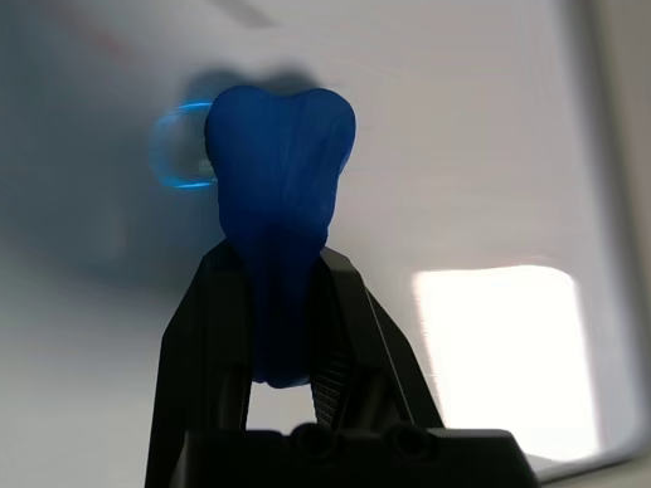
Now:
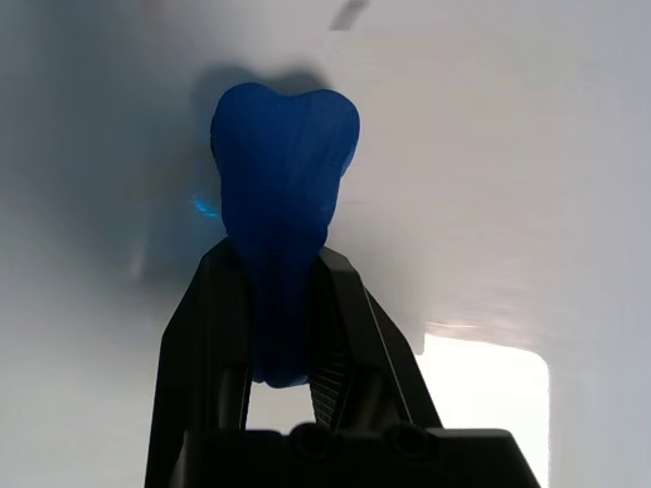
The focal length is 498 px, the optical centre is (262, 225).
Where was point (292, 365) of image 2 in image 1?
on the gripper
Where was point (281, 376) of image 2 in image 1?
on the gripper
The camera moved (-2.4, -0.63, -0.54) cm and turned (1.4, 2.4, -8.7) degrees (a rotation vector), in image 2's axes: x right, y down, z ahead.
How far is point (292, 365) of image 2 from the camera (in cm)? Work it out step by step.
Match in image 1: it moves with the camera, so can't triangulate
Estimated depth ≈ 12.4 cm
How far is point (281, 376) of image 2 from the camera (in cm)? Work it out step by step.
Match in image 1: it moves with the camera, so can't triangulate
Estimated depth ≈ 12.5 cm
